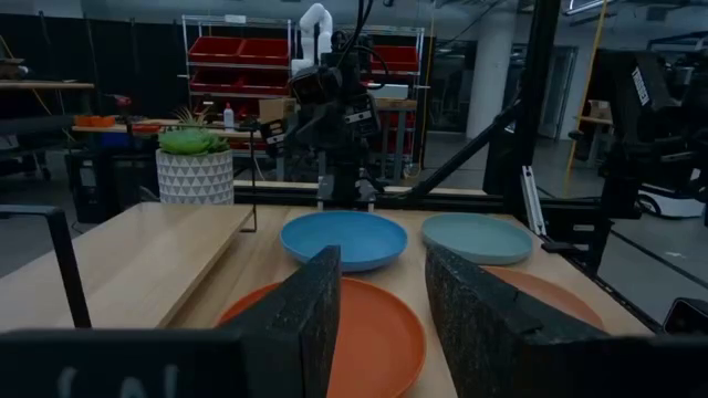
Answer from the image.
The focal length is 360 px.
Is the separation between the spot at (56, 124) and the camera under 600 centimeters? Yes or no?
Yes.
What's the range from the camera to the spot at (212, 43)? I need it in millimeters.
It's 3842 millimeters away.
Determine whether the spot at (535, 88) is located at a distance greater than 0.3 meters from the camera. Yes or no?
Yes.
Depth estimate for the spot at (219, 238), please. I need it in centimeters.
48.3 centimeters.
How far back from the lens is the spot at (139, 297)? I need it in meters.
Approximately 0.334 meters.
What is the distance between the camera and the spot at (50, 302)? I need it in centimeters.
Roughly 31.8 centimeters from the viewpoint.
